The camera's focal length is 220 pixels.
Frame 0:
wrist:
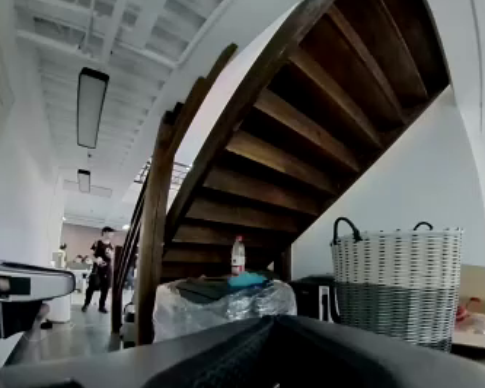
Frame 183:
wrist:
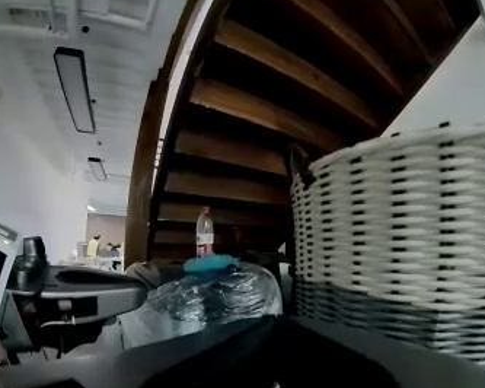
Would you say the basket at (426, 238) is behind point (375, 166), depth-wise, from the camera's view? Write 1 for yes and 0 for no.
0

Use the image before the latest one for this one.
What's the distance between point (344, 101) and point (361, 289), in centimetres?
119 cm.

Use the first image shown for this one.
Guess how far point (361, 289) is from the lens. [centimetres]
49 cm.

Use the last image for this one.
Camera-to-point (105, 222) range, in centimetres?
560 cm.

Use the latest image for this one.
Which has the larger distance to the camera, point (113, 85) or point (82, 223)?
Point (82, 223).

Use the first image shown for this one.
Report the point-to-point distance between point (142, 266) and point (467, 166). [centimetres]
253 cm.

